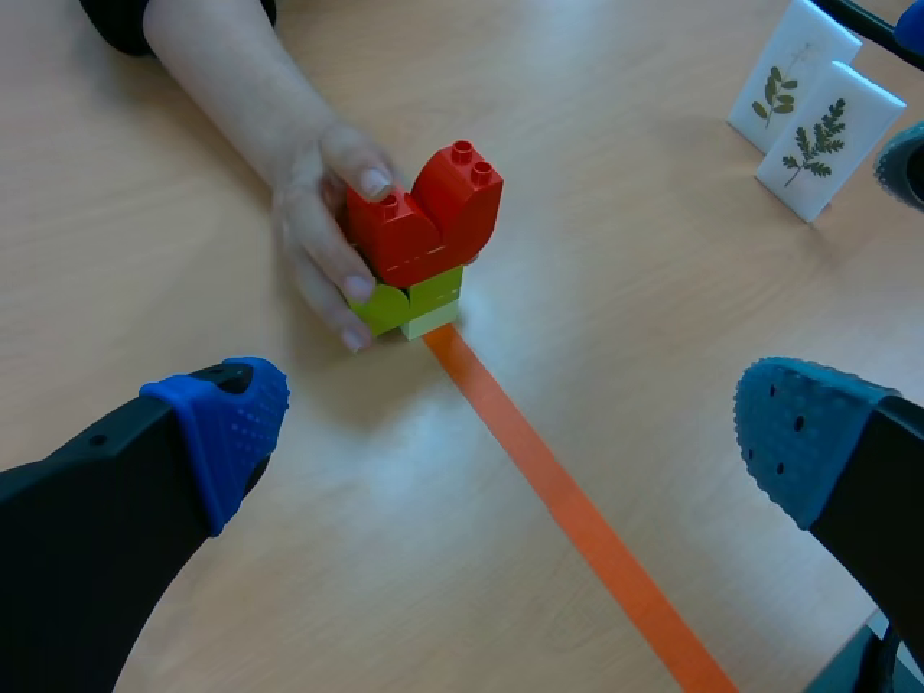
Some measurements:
I'm about to grab the white card at (848,111). How wide is it in millimeters?
51
depth of the white card at (848,111)
Give it in millimeters.
336
